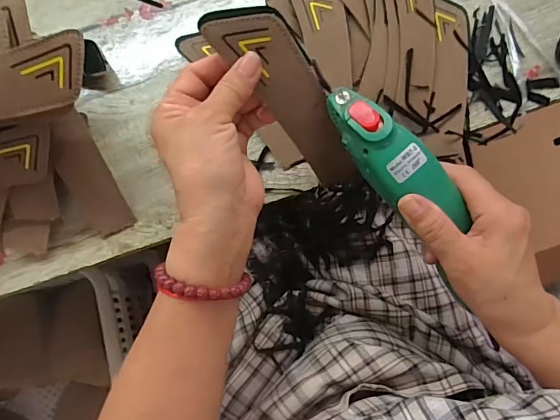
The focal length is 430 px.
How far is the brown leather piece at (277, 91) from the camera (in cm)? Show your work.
Opposite edges: (223, 10), (359, 180)
Actual size: about 15.5 cm
Size in pixels = sqrt((359 - 223)^2 + (180 - 10)^2) = 218 px
Depth = focal length * actual size / size in pixels = 430 * 15.5 / 218 = 30.6 cm
